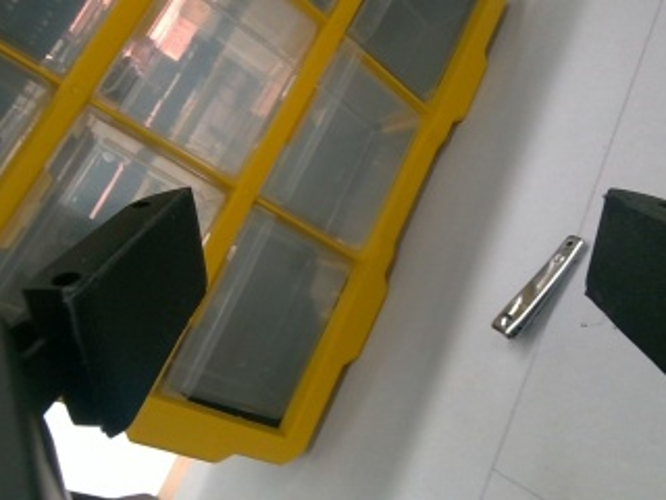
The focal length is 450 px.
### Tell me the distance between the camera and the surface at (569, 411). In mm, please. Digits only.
171

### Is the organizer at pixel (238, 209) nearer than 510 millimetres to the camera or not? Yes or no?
Yes.

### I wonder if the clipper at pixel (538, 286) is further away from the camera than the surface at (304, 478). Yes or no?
No.

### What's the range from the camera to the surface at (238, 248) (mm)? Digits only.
262

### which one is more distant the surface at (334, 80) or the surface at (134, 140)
surface at (334, 80)

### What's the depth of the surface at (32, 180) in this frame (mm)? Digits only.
218

